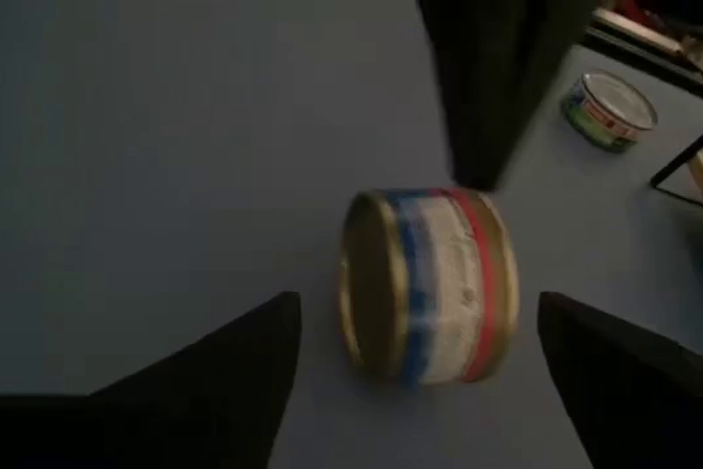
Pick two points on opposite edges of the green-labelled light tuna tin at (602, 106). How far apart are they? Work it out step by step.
True span: about 7.4 cm
Opposite edges: (575, 83), (638, 136)
Span in the image = sqrt((638 - 575)^2 + (136 - 83)^2) = 82 px
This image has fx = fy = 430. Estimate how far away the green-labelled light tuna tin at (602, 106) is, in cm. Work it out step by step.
Distance from the camera = focal length * true span / span in the image = 430 * 7.4 / 82 = 38.8 cm
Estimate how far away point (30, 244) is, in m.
0.178
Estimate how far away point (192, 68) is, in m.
0.274
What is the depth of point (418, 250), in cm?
14.4
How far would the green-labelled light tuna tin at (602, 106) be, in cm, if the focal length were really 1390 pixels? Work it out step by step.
Distance from the camera = focal length * true span / span in the image = 1390 * 7.4 / 82 = 125.4 cm
